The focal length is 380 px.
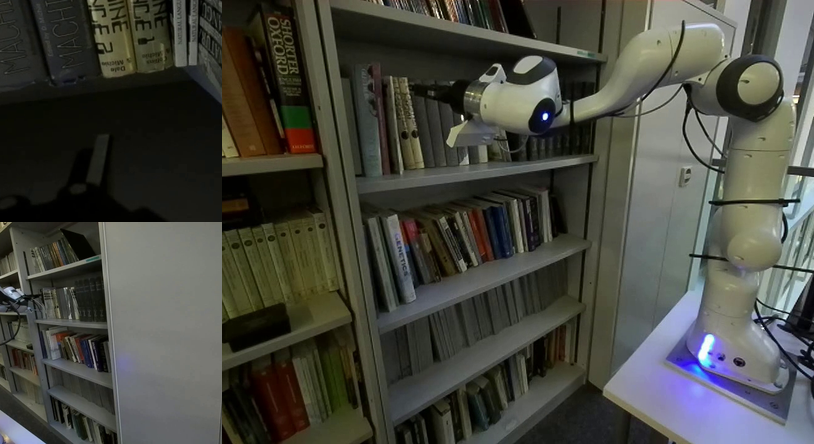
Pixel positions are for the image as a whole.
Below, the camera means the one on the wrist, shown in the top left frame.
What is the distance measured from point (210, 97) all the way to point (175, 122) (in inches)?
2.83

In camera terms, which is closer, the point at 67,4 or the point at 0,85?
the point at 67,4

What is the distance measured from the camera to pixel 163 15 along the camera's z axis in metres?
0.28

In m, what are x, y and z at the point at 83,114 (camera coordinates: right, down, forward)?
(-0.031, 0.004, 0.453)

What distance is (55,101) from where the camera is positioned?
483 mm

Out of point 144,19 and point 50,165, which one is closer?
point 144,19

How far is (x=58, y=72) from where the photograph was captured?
0.29 metres

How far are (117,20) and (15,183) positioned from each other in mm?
180

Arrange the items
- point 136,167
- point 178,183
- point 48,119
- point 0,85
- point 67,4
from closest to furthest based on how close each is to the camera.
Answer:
point 67,4 → point 0,85 → point 178,183 → point 136,167 → point 48,119

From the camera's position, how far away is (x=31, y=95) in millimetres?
485

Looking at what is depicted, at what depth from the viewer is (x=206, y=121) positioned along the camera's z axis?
421 millimetres

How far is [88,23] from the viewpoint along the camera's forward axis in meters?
0.28

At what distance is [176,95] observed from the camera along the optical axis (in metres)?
0.47

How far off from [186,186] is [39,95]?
23.2 centimetres

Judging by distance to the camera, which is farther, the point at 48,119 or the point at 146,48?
the point at 48,119

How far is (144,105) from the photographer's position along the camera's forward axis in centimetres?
45.9

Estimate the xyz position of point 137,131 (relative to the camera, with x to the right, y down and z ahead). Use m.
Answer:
(0.030, 0.022, 0.415)

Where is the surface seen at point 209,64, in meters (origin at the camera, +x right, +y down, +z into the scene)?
(0.071, -0.033, 0.267)

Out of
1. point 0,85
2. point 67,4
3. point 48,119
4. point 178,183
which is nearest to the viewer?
point 67,4

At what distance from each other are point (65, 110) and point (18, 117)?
0.176 ft

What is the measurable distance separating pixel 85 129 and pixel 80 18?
174 millimetres

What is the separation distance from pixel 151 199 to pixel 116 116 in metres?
0.14

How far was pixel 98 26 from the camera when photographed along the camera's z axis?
280 millimetres
